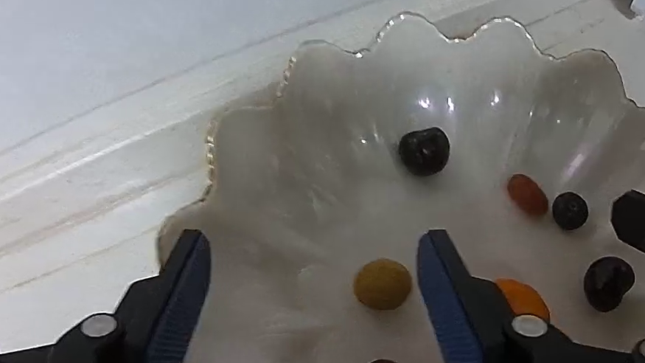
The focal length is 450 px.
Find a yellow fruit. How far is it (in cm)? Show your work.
Location: (381, 285)
Edges: (363, 305), (403, 264)
Apparent size = √((403 - 363)² + (305 - 264)²) = 57 px
Real size ≈ 2.8 cm
Depth = focal length · real size / apparent size = 450 · 2.8 / 57 = 22.1 cm
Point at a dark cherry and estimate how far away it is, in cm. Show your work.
Location: (422, 150)
Edges: (399, 158), (449, 147)
Apparent size = √((449 - 399)² + (158 - 147)²) = 51 px
Real size ≈ 3.0 cm
Depth = focal length · real size / apparent size = 450 · 3.0 / 51 = 26.5 cm
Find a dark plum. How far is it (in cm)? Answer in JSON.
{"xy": [608, 282], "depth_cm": 18.4}
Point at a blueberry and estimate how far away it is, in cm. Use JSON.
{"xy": [570, 212], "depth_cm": 22.3}
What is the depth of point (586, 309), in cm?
19.4
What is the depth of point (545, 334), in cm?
6.9
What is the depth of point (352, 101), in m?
0.247
